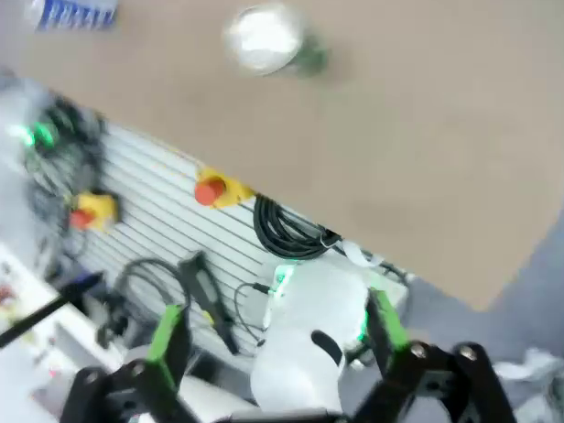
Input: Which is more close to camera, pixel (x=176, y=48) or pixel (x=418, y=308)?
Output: Pixel (x=176, y=48) is the nearer one.
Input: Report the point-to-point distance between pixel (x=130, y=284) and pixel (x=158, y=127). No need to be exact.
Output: roughly 50 centimetres
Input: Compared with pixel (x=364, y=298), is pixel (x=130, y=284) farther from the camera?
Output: yes
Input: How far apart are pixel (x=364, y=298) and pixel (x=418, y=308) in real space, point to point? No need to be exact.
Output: About 103 centimetres.
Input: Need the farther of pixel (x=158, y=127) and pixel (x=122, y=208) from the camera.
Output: Pixel (x=122, y=208) lies farther out.
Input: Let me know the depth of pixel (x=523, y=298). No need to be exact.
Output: The depth is 121 centimetres.
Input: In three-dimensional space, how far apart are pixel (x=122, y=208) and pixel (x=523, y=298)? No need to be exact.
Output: Roughly 163 centimetres.
